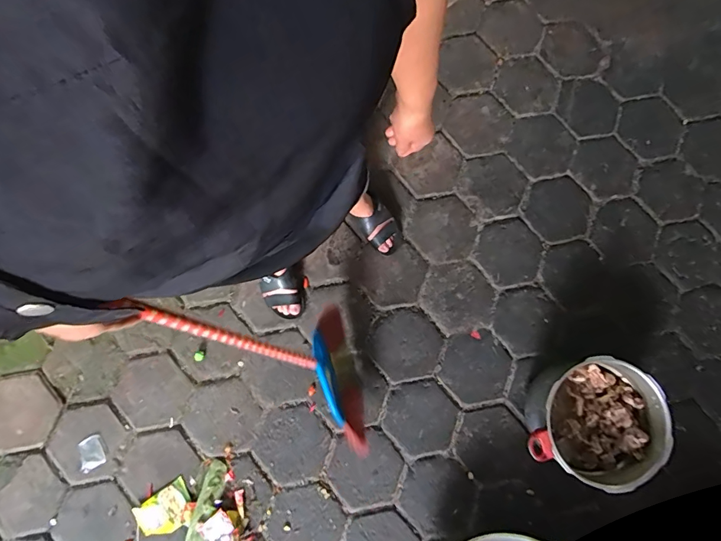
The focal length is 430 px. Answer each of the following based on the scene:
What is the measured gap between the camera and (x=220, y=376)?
1174 millimetres

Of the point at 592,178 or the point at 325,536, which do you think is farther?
the point at 592,178

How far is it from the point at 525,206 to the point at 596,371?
1.631ft

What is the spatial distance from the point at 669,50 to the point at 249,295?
5.161 feet

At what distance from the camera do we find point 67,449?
113.6 centimetres

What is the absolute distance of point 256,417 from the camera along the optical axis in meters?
1.156

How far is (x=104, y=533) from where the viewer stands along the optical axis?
3.578ft

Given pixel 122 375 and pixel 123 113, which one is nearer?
pixel 123 113

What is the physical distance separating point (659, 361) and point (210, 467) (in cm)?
124.7

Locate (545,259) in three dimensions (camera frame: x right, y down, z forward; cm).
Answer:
(53.9, -3.2, 126.0)

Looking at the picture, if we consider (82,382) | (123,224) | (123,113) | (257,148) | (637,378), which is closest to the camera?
(123,113)

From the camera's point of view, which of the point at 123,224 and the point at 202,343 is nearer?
the point at 123,224

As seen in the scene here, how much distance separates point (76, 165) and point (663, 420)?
4.030ft

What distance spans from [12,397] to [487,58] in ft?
5.519

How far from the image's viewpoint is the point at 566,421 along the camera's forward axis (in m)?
1.103

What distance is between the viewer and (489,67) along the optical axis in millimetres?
1357

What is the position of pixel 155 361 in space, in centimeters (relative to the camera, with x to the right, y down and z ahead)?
(-56.1, 24.9, 117.8)

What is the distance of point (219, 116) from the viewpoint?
177 millimetres

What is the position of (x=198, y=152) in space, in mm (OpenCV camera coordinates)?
(-68, -50, 182)

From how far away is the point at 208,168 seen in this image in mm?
192

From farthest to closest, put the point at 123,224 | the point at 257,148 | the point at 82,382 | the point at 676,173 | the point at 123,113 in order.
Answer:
1. the point at 676,173
2. the point at 82,382
3. the point at 257,148
4. the point at 123,224
5. the point at 123,113

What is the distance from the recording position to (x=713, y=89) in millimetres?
1360

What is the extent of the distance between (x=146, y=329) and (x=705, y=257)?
160.2 cm
